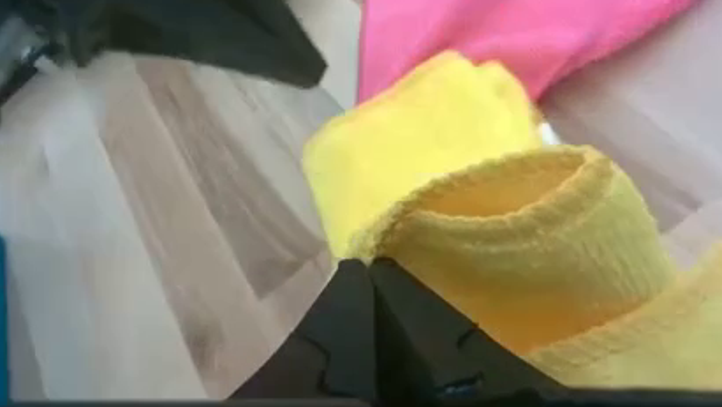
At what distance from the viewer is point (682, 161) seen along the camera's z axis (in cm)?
22.3

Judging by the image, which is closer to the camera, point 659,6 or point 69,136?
point 659,6

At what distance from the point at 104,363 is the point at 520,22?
0.26 m

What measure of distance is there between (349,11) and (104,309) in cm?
21.2

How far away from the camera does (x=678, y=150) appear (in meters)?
0.23

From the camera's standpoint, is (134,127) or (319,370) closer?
(319,370)

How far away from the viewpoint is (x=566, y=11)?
0.26 meters

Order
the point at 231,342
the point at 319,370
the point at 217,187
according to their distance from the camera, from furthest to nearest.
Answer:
the point at 217,187
the point at 231,342
the point at 319,370

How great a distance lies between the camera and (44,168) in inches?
14.52

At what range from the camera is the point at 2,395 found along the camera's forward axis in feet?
0.95

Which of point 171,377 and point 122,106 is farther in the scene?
point 122,106

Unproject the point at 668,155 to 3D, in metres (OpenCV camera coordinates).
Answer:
(0.115, -0.018, 0.226)

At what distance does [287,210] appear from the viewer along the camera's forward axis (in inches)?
11.05

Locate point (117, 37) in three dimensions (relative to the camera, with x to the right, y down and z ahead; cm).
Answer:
(-7.2, -4.9, 16.2)

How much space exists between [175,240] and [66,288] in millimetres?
79

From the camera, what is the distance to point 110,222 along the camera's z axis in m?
0.33

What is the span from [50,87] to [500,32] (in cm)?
32.9

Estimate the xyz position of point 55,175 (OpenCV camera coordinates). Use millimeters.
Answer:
(-203, -19, 361)

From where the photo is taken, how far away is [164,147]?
332 mm

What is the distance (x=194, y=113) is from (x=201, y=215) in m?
0.07

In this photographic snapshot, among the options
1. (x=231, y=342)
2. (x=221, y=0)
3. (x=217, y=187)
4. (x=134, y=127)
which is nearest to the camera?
(x=221, y=0)

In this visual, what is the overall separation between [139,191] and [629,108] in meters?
0.25

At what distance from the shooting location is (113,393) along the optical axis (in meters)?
0.28
